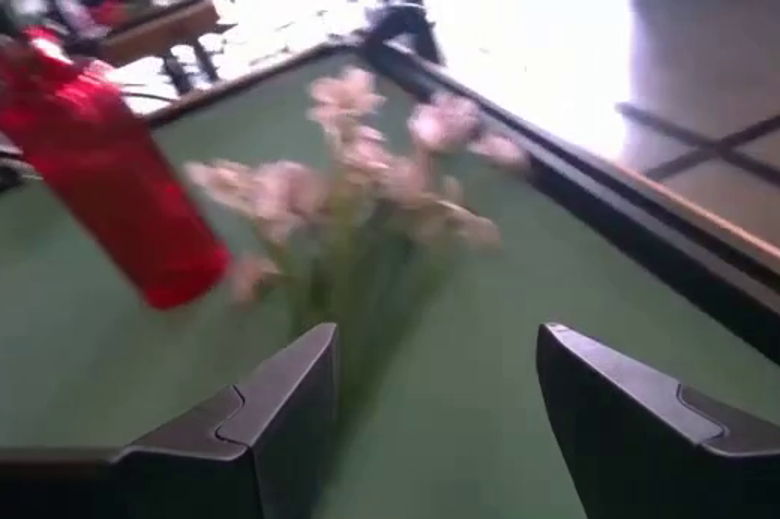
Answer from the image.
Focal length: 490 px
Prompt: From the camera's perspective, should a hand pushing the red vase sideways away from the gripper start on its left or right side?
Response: right

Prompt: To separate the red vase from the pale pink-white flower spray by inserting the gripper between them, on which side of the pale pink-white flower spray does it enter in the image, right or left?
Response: left

